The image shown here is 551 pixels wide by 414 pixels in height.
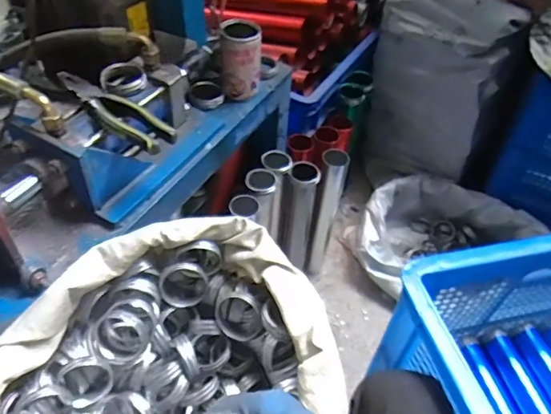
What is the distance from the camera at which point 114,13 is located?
2.347 ft

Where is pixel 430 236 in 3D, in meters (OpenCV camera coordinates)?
(0.388, 0.073, 1.219)

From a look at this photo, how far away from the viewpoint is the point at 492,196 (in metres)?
1.150

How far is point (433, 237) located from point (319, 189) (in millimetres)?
418

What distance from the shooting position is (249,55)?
74.3cm

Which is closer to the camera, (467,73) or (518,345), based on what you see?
(518,345)

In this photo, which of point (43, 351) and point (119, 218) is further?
point (119, 218)

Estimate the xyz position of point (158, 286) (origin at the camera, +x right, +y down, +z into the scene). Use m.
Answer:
(-0.140, 0.094, 0.582)

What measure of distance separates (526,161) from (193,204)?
748 millimetres

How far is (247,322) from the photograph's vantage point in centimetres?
57.1

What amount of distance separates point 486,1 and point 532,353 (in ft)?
2.201

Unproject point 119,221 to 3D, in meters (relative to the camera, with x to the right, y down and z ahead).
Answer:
(-0.195, 0.019, 0.609)

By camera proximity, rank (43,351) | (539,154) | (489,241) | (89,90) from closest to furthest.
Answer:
(43,351) < (89,90) < (539,154) < (489,241)

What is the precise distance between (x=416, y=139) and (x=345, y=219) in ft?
0.879

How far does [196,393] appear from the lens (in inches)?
22.50

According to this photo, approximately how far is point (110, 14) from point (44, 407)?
20.81 inches

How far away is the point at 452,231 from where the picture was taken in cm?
119.5

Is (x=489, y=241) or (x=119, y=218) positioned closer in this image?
(x=119, y=218)

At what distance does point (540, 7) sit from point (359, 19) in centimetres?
38.1

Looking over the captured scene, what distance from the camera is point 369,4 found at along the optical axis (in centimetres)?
117.6

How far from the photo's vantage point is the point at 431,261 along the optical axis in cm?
61.9

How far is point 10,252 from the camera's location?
51.2 centimetres

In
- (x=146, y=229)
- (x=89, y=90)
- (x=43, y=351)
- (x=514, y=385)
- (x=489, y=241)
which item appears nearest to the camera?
(x=43, y=351)
